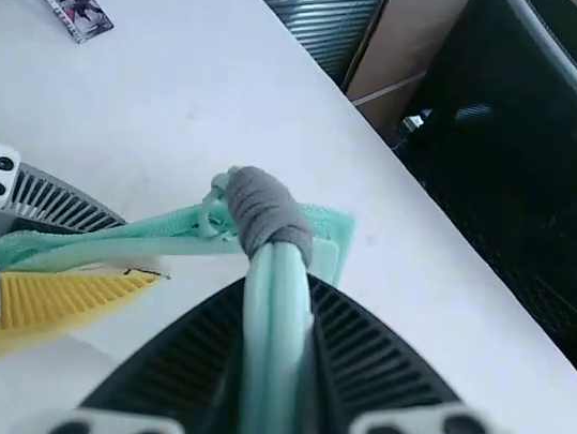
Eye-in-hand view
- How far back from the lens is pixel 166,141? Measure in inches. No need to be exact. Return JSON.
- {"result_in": 19}
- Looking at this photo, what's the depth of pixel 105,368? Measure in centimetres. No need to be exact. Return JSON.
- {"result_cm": 34}
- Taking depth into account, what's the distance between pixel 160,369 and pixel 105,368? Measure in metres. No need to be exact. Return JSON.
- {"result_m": 0.28}
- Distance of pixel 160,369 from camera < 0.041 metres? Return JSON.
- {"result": false}
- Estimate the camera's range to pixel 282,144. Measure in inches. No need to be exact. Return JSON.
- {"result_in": 21}
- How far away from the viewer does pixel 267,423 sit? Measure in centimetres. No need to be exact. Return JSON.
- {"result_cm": 10}
